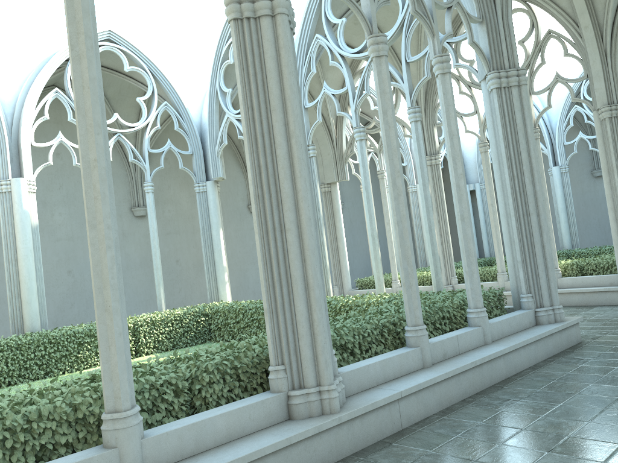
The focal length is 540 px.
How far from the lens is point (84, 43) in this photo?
145 inches

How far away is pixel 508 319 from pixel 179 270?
12971 millimetres

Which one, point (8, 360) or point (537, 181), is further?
point (8, 360)

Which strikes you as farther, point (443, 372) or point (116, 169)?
point (116, 169)

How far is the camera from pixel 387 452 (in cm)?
441

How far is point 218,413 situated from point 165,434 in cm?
46

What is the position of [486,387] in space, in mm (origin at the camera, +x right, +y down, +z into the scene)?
(1972, 1737, 5958)

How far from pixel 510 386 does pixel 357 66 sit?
1233cm

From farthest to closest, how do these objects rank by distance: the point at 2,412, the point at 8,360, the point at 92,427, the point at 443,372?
the point at 8,360 → the point at 443,372 → the point at 92,427 → the point at 2,412

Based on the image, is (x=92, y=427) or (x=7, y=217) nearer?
(x=92, y=427)

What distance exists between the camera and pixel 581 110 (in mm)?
19543

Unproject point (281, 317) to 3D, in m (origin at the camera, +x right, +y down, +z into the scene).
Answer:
(-0.23, 0.73, 4.53)

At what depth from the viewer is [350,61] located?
16.2 metres

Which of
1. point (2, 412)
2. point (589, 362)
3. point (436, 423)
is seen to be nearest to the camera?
point (2, 412)

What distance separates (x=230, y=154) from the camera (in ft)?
65.7

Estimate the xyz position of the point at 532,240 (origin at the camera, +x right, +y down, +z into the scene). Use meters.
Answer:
(3.21, 0.13, 7.69)

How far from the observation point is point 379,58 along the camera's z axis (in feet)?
19.6

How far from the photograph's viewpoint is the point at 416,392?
16.9 ft

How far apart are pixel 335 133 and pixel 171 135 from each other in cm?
579

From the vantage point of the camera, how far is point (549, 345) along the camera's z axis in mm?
7110

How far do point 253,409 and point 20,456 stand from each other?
1625mm

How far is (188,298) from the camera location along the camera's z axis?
18.1 m

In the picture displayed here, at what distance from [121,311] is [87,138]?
1.21 meters
